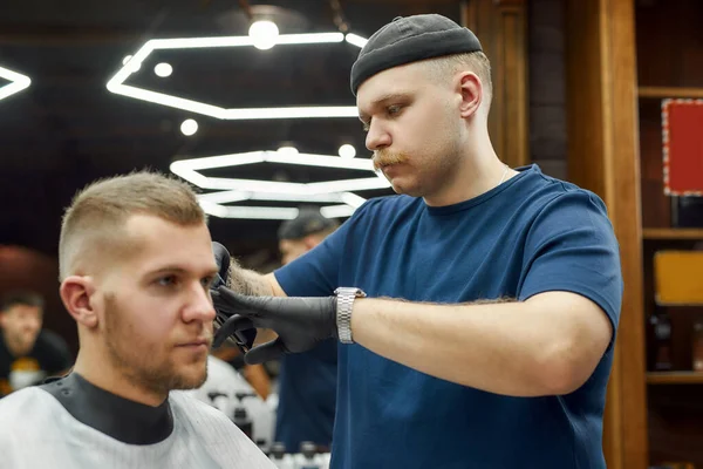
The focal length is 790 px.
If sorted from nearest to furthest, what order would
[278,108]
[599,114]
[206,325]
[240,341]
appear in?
1. [206,325]
2. [240,341]
3. [599,114]
4. [278,108]

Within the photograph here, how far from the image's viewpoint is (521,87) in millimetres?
3297

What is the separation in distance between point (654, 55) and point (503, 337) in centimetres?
267

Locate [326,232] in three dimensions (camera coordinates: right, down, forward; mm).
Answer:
(-116, -8, 3656)

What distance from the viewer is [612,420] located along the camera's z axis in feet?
10.2

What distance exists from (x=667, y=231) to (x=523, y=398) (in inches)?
81.3

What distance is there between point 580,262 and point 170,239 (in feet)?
2.47

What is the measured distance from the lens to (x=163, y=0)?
3.69 meters

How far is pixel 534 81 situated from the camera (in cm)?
343

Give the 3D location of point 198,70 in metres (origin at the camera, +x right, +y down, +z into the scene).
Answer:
(-0.77, -0.82, 3.99)

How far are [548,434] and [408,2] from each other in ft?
8.15

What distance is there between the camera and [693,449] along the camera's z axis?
3467 millimetres

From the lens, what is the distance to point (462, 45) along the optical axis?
1.76m

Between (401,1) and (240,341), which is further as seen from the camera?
(401,1)

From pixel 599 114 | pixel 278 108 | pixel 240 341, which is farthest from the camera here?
pixel 278 108

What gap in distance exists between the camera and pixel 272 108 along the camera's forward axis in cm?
444

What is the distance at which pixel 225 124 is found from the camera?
14.5ft

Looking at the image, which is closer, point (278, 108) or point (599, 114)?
point (599, 114)

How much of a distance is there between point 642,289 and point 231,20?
7.10ft

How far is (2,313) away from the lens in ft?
16.2

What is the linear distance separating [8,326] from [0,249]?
2.06 ft

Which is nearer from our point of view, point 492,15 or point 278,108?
point 492,15

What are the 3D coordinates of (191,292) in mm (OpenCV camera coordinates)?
(-286, 104, 1420)
